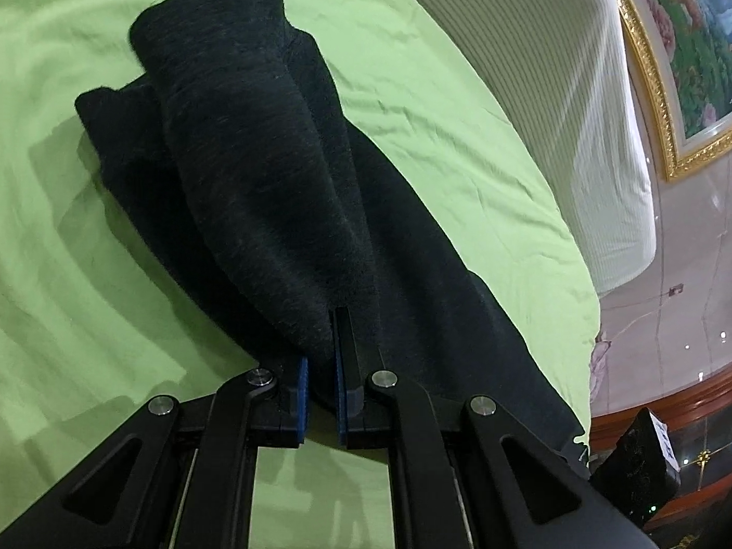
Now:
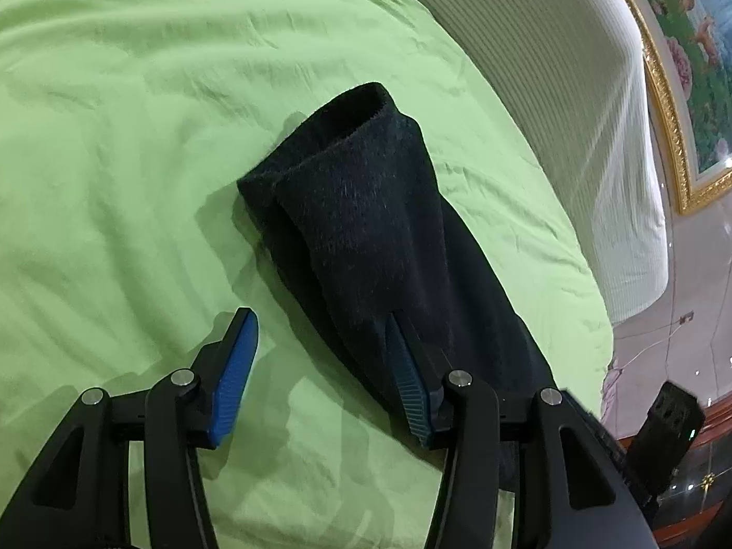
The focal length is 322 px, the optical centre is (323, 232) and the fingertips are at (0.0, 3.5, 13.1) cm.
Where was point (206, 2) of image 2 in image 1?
out of view
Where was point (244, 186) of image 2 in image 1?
[79, 101]
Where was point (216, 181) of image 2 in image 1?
[67, 113]
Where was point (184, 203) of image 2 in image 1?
[30, 136]
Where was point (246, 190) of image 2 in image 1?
[81, 105]
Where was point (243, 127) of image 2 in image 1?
[110, 62]
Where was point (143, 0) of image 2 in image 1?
out of view
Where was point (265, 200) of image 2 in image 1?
[95, 112]
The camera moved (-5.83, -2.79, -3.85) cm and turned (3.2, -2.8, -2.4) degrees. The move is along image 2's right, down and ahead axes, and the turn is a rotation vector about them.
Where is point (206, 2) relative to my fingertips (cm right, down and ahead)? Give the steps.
Same point in image 1: out of view, so can't triangulate
Depth ≈ 17.4 cm
Right of the camera ≈ -8.3 cm
Down from the camera ≈ -16.3 cm
Offset = (right, down, depth) − fingertips = (-8.3, -16.3, 17.4) − (0.0, 3.5, 13.1) = (-8.3, -19.8, 4.3) cm
Would closing now pinch that exact spot? no
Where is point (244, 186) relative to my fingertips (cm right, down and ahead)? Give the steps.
Same point in image 1: (79, 101)
Lens distortion: too large to triangulate
Depth ≈ 15.2 cm
Right of the camera = (x − centre x) × depth ÷ focal length = (244 − 323) × 15.2 ÷ 322 = -3.7 cm
Down from the camera = (y − centre y) × depth ÷ focal length = (186 − 232) × 15.2 ÷ 322 = -2.2 cm
Offset = (right, down, depth) − fingertips = (-3.7, -2.2, 15.2) − (0.0, 3.5, 13.1) = (-3.7, -5.7, 2.1) cm
Would closing now pinch that exact spot? no
